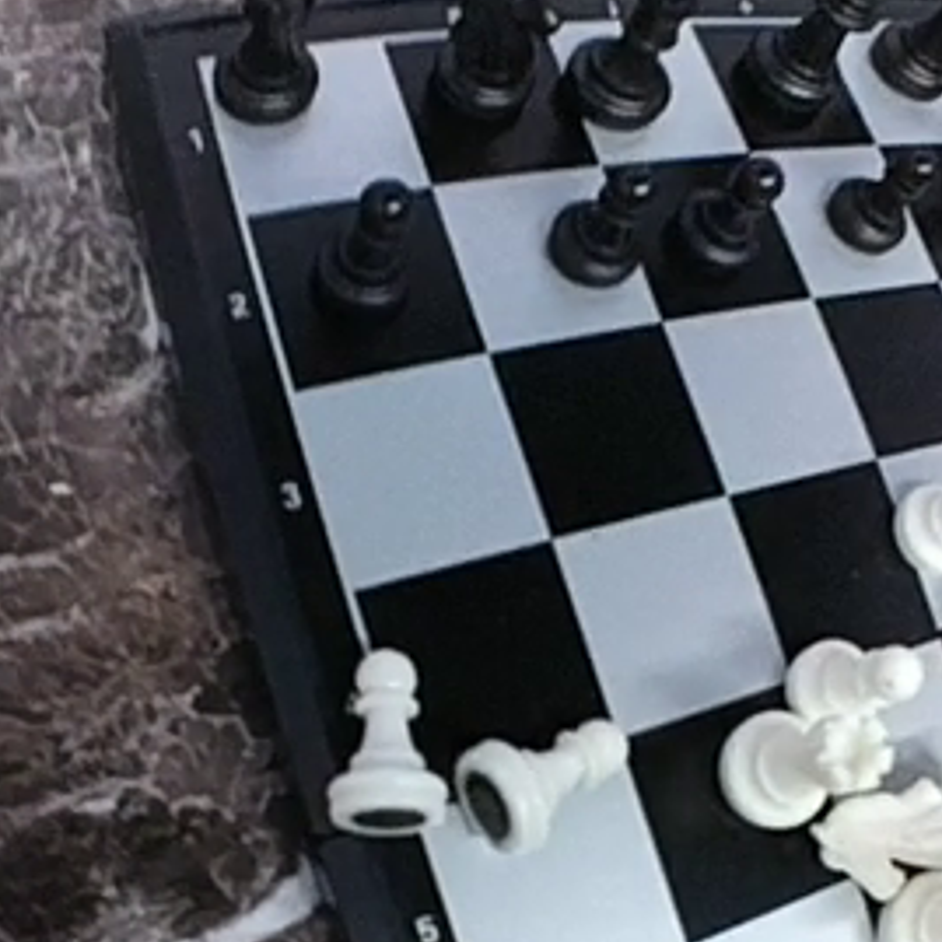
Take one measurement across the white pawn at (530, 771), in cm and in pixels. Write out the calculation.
True size ≈ 2.2 cm
Edges: (472, 826), (585, 721)
Size in the image = √((585 - 472)² + (826 - 721)²) = 154 px
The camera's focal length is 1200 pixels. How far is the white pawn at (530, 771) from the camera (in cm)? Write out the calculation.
Depth = focal length · true size / size in the image = 1200 · 2.2 / 154 = 17.1 cm
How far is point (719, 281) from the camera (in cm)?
20.2
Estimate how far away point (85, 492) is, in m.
0.18
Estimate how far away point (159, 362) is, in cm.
18.6
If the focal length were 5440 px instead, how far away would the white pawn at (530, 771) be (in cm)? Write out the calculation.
Depth = focal length · true size / size in the image = 5440 · 2.2 / 154 = 77.7 cm
